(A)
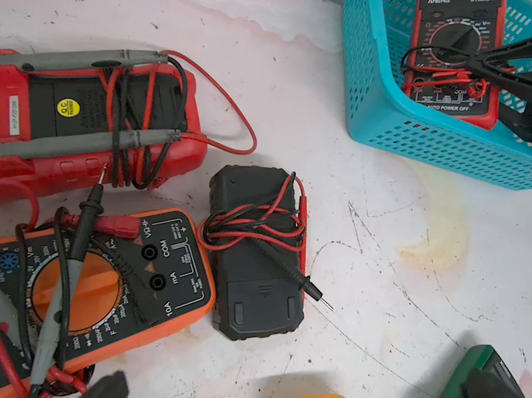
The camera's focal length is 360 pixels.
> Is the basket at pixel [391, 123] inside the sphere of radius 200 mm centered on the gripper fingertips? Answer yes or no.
no
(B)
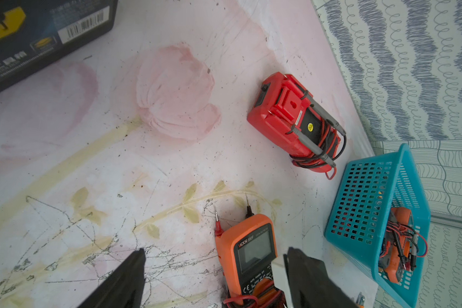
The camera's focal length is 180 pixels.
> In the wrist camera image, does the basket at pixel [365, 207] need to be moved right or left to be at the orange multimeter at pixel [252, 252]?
left
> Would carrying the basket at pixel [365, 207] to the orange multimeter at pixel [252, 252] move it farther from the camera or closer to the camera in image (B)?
closer
